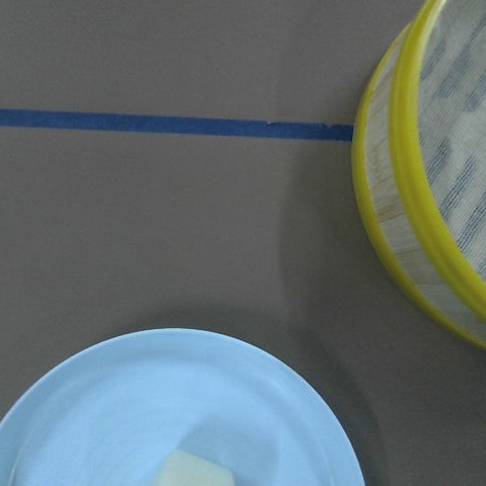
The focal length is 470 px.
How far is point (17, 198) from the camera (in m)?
0.251
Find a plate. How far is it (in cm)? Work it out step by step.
Position in the image: (143, 395)
Edge pixels: (12, 407), (328, 407)
Span in the image = 328 - 12 = 316 px
Actual span ~ 14.7 cm
Depth = focal length * actual span / span in the image = 470 * 14.7 / 316 = 21.9 cm
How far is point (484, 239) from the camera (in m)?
0.233
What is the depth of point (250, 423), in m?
0.240
